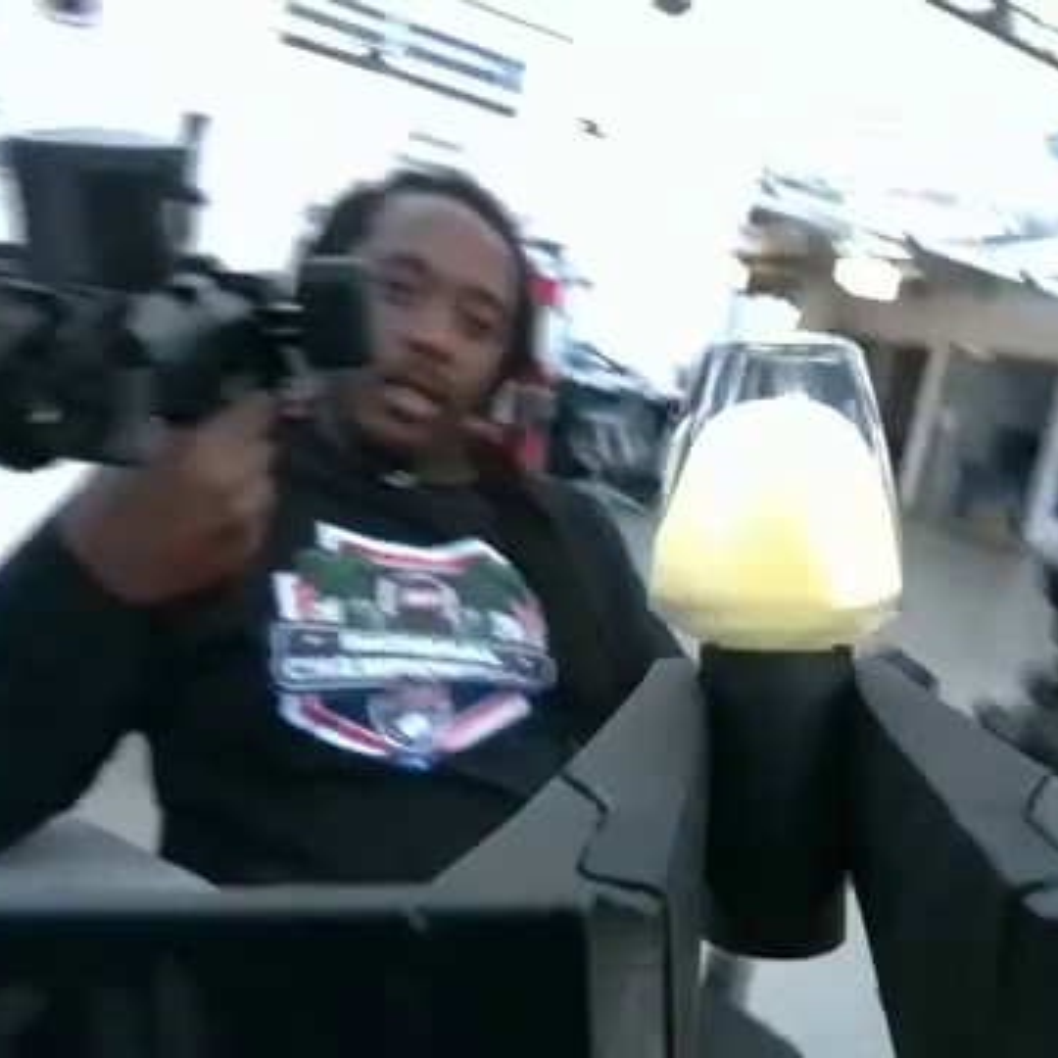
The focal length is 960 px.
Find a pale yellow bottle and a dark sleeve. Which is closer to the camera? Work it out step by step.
Pale yellow bottle: at (774, 577), depth ≈ 9.2 cm
Dark sleeve: at (10, 700), depth ≈ 47.0 cm
Depths: 9.2 < 47.0
Answer: pale yellow bottle
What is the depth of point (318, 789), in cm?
57.7
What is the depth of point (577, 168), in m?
3.76
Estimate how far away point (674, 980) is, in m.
0.06
